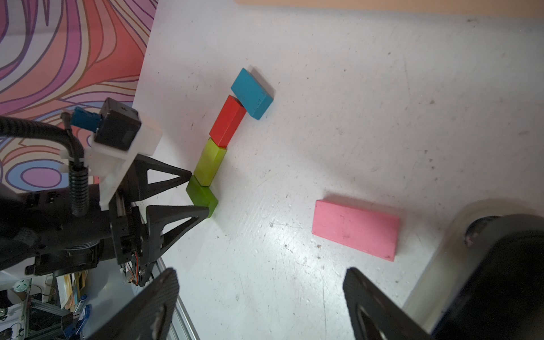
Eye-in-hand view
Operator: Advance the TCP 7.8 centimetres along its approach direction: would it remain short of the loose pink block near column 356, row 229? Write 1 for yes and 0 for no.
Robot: 0
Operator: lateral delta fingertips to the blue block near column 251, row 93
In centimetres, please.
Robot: 1.7 centimetres to the left.
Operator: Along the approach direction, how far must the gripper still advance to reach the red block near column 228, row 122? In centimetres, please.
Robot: 18.8 centimetres.
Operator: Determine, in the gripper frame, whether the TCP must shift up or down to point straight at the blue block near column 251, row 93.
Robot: Up.
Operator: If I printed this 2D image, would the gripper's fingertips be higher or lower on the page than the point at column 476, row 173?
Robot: Lower.
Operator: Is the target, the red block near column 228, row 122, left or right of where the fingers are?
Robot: Left.
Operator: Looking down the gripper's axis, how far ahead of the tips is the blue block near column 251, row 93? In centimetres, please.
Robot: 18.1 centimetres.
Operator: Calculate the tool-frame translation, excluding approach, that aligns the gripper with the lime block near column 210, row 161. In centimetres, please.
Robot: 7.8 centimetres to the left, then 2.3 centimetres down.
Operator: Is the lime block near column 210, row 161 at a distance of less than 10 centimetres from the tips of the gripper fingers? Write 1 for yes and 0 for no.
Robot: 0
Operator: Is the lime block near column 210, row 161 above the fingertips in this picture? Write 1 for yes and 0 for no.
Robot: 1.
